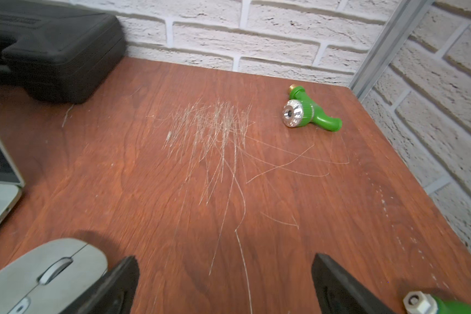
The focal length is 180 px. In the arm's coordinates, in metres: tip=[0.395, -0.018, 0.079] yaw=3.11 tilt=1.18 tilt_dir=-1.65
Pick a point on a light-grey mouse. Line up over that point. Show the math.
Light-grey mouse: at (27, 293)
Spot straight below the gripper: (216, 290)
Gap right in the picture ≈ -0.119 m
Gap up in the picture ≈ -0.008 m
Picture right, in the arm's axes = (cos(yaw), sin(yaw)) = (cos(3.11), sin(3.11)) = (-1.000, 0.032)
Picture up, in the arm's axes = (-sin(yaw), cos(yaw)) = (-0.032, -1.000)
Move = gap right * picture right + gap up * picture up = -0.119 * (-1.000, 0.032) + (-0.008) * (-0.032, -1.000) = (0.119, 0.004) m
New position = tip + move = (0.395, -0.018) + (0.119, 0.004) = (0.514, -0.014) m
Distance to move = sqrt(0.119^2 + 0.004^2) = 0.119 m
Lined up before moving (within 0.02 m)? 0.119 >= 0.02, so no
